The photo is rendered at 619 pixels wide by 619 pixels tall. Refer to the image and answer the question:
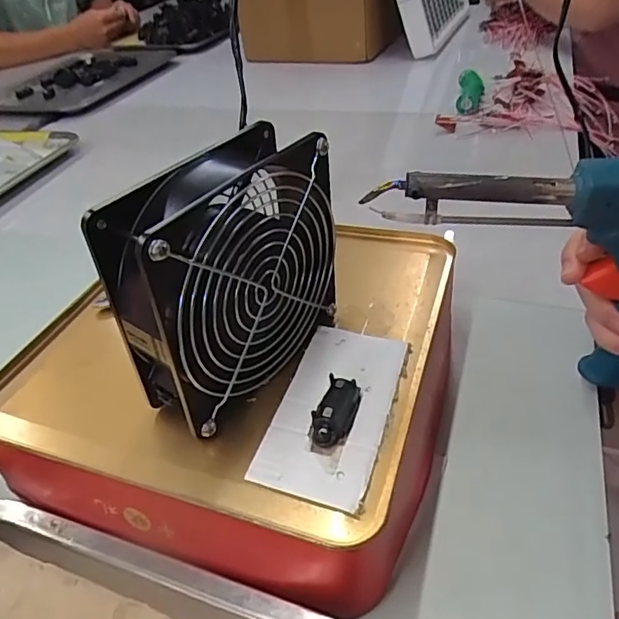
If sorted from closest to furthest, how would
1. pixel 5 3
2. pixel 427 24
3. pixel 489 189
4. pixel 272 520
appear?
pixel 272 520 → pixel 489 189 → pixel 427 24 → pixel 5 3

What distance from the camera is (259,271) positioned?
25.8cm

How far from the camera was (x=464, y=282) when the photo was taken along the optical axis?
42.6cm

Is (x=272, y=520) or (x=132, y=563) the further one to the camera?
(x=132, y=563)

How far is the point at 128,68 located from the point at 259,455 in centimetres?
101.7

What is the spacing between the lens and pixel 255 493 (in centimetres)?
24.6

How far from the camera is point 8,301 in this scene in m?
0.58

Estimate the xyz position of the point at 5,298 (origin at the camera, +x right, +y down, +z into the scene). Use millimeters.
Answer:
(-329, -12, 577)

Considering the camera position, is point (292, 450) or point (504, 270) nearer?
point (292, 450)

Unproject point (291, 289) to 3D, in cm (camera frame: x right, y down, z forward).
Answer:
(-0.9, -1.1, 27.9)

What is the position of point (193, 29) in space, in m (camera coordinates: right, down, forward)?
(-0.247, -0.598, 1.111)

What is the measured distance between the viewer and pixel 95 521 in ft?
0.94

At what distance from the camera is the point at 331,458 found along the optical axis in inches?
10.02

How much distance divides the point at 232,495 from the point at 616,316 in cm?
22.6

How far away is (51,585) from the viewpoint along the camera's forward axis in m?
0.28

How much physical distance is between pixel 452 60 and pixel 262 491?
3.184 ft

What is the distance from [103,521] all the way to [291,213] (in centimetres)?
18.6

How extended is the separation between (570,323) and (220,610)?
0.30m

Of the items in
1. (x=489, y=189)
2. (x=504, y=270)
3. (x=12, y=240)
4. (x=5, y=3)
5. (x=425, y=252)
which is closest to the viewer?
(x=489, y=189)

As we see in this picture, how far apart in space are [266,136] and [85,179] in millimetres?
532

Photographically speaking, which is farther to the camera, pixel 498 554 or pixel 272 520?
pixel 498 554

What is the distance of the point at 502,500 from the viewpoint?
0.30 m

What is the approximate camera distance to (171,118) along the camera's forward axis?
85.0cm
